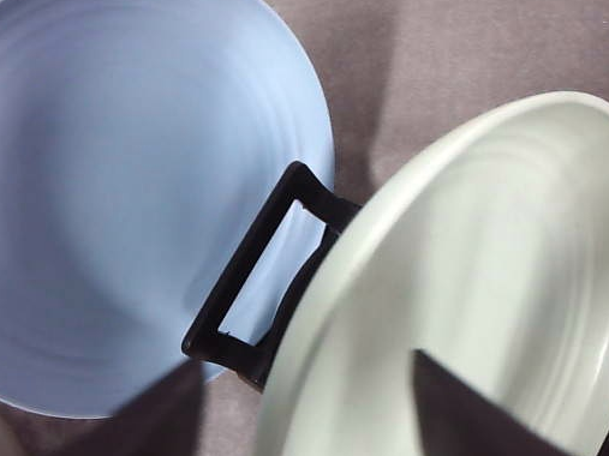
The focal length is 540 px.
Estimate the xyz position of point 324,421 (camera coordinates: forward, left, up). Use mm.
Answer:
(143, -5, -51)

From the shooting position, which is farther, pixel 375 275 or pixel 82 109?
pixel 82 109

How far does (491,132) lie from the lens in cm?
14.0

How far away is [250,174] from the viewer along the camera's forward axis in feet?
0.924

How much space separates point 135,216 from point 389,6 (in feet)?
0.724

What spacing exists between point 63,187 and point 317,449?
0.156 metres

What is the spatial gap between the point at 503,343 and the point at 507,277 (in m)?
0.028

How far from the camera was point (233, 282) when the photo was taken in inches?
10.00

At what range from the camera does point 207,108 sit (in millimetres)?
258

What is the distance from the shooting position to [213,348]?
263mm

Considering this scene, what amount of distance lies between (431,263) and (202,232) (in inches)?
5.89

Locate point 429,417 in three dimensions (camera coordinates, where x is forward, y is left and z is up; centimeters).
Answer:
(10.4, -2.4, -3.6)

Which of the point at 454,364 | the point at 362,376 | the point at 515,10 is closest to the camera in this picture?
the point at 362,376

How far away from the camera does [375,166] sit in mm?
326

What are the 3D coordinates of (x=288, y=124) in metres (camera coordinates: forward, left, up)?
(0.276, 0.008, 0.053)

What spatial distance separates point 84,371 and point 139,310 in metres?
0.037

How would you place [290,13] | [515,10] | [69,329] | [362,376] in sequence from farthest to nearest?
[290,13] → [515,10] → [69,329] → [362,376]

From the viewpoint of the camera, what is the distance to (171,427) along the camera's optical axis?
3.74 inches

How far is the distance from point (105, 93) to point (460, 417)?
196mm

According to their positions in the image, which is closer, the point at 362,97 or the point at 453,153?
the point at 453,153

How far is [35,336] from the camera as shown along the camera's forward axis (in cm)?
23.1

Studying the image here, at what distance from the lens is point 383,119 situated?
0.335 m

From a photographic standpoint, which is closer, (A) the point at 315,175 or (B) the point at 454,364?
(B) the point at 454,364
